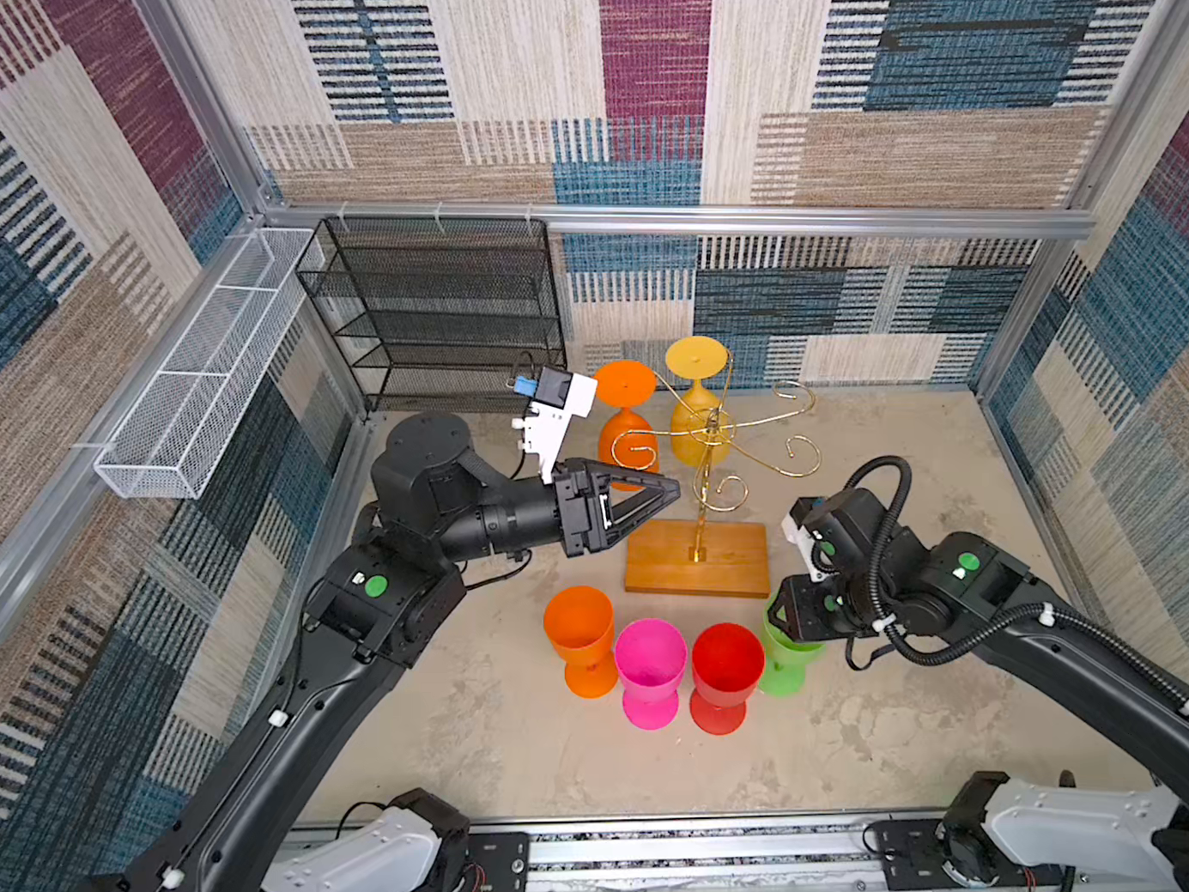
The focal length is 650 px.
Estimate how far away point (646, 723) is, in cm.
86.2
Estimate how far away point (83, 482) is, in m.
0.621
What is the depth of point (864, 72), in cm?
83.2
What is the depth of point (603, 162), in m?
0.925
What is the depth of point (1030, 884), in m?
0.728
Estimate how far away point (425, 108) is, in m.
0.855
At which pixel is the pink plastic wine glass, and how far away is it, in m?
(652, 654), 0.816 m
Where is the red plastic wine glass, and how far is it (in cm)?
(728, 658), 78.0 cm
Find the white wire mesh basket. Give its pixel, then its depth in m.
(169, 445), 0.713 m
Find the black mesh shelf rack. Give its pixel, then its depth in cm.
(396, 292), 107.7 cm
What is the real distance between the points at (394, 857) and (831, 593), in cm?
46.6
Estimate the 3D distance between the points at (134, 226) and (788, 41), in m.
0.793
